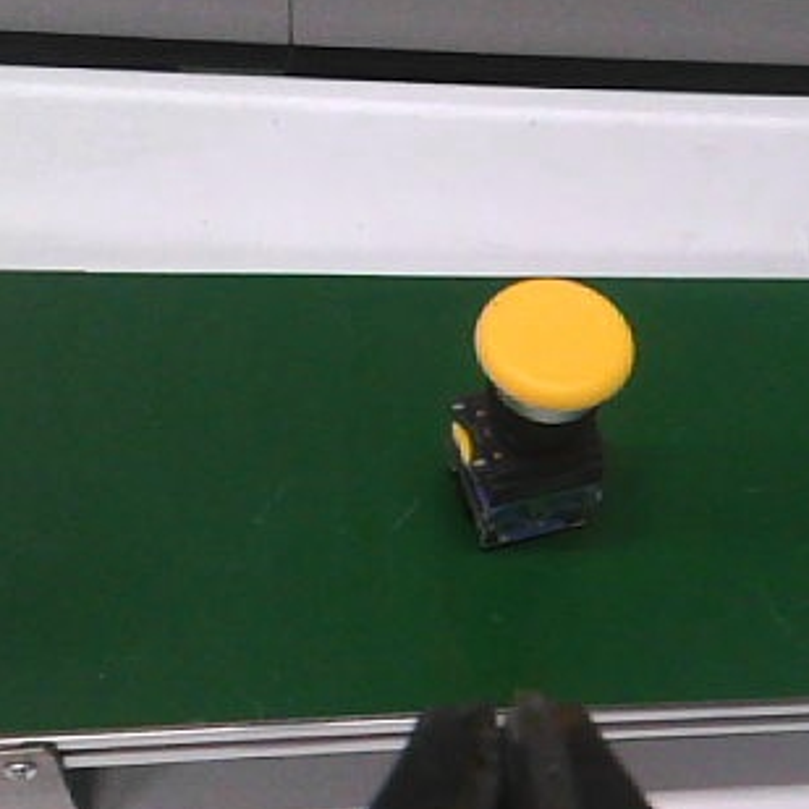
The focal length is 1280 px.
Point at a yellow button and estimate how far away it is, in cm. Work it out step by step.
Position in the image: (553, 344)
Edge pixels: (477, 344), (632, 344)
Span in pixels = 632 − 477 = 155 px
True span ≈ 3.7 cm
Distance from the camera = focal length × true span ÷ span in pixels = 1280 × 3.7 ÷ 155 = 30.6 cm
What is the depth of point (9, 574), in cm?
33.4
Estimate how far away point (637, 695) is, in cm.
34.0
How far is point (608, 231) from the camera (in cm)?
51.6
